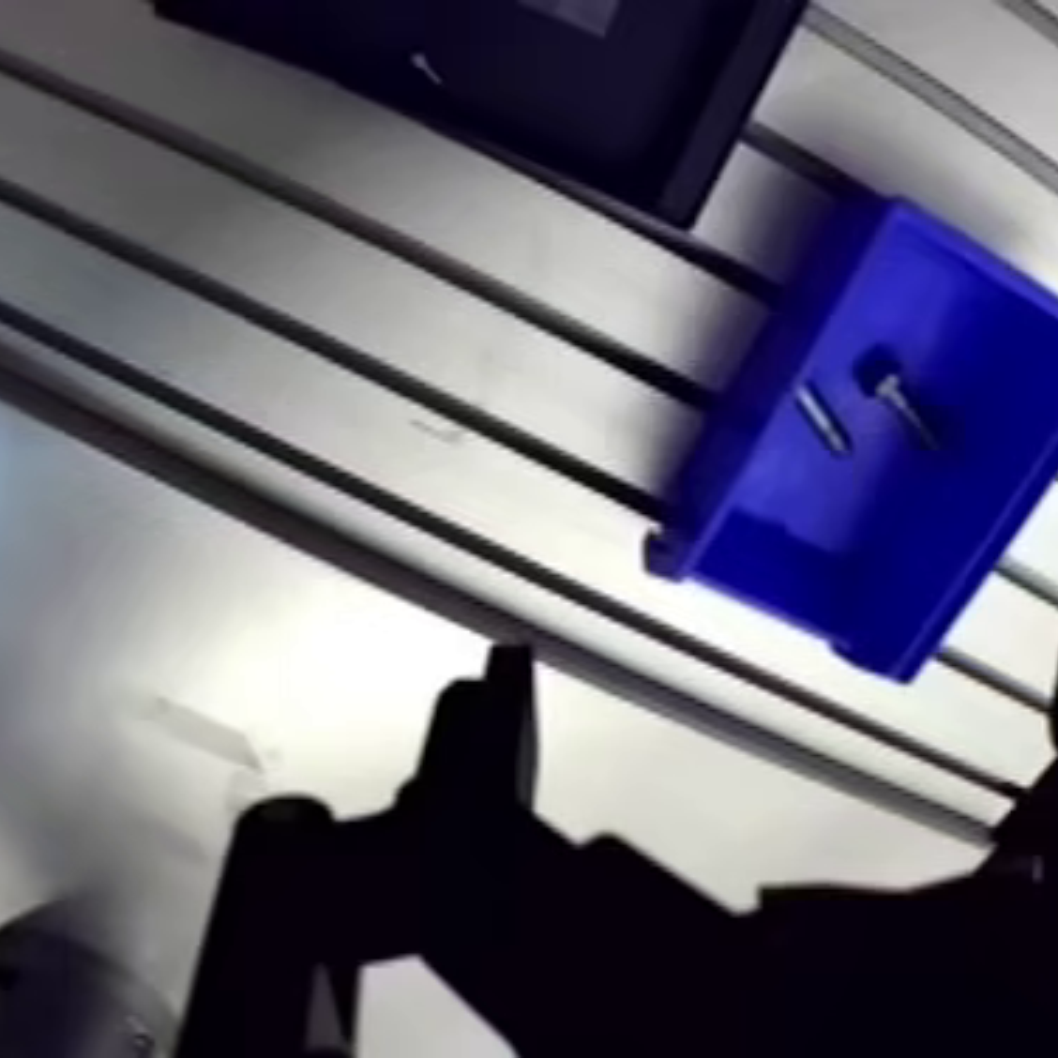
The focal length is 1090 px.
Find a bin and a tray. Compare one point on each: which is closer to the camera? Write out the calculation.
Bin: pixel (775, 564), depth ≈ 43.1 cm
Tray: pixel (547, 57), depth ≈ 35.6 cm
Compare the depths: 35.6 < 43.1
Closer to the camera: tray
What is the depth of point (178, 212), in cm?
38.5
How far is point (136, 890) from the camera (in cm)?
53.0
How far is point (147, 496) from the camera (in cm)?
42.6
